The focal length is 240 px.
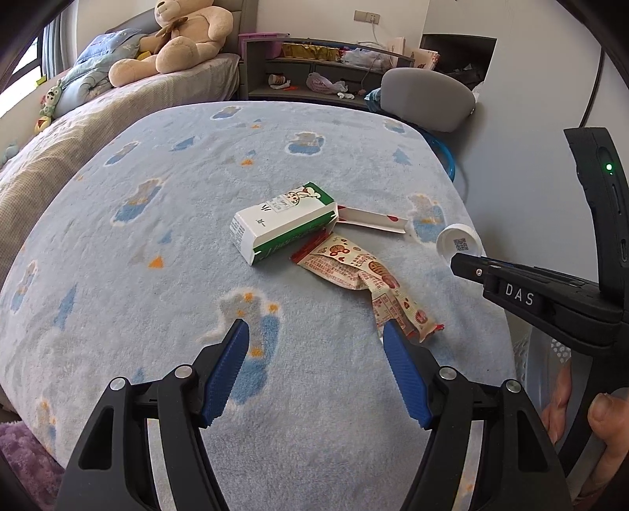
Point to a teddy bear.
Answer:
[177, 40]

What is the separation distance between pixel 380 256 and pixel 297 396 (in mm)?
137

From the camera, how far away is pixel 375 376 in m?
0.15

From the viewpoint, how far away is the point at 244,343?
4.30 inches

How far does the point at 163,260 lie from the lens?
18.5 centimetres

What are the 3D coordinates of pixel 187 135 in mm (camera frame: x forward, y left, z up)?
(331, 223, 231)

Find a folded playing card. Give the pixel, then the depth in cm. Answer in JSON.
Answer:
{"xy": [374, 220], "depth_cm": 22.6}

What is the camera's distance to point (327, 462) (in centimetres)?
11.2

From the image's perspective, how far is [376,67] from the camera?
3.383 feet

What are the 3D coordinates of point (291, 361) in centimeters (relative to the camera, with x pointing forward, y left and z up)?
(15.1, 1.6, -6.1)

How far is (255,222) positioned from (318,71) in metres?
1.43

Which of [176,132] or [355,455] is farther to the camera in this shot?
[176,132]

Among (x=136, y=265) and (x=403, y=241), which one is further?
(x=403, y=241)

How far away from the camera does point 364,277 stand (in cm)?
16.0

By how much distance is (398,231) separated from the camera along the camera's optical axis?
0.732 feet

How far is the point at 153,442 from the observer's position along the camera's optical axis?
100 mm

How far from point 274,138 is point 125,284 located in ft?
0.95

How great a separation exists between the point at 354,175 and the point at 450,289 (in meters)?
0.18

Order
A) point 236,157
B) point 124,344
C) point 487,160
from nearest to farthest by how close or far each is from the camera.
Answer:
point 124,344 < point 236,157 < point 487,160
